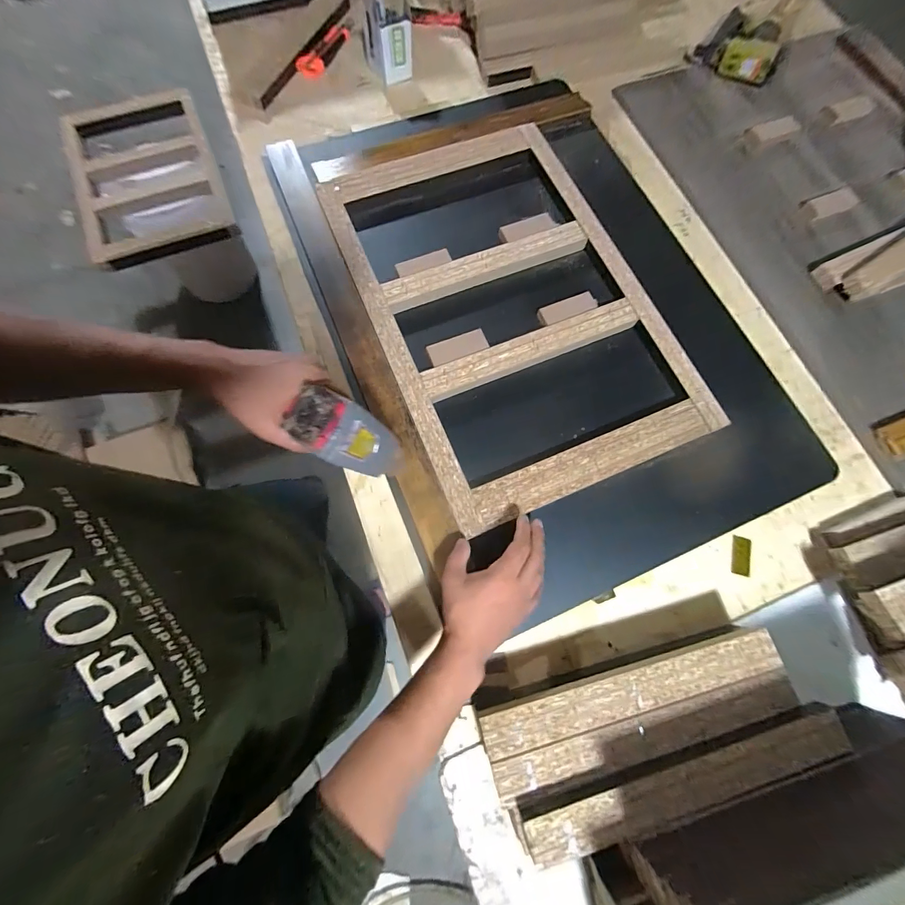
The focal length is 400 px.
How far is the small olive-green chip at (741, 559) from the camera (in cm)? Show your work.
Opposite edges: (742, 536), (740, 576)
Physical span parallel to the image plane ~ 4.9 cm
Apparent span = sqrt((742 - 740)**2 + (576 - 536)**2) = 40 px
Distance from the camera = focal length * physical span / apparent span = 400 * 4.9 / 40 = 49.0 cm
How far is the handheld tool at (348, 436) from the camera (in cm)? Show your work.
Opposite edges: (294, 399), (395, 470)
Physical span parallel to the image plane ~ 10.5 cm
Apparent span = sqrt((395 - 294)**2 + (470 - 399)**2) = 123 px
Distance from the camera = focal length * physical span / apparent span = 400 * 10.5 / 123 = 34.1 cm
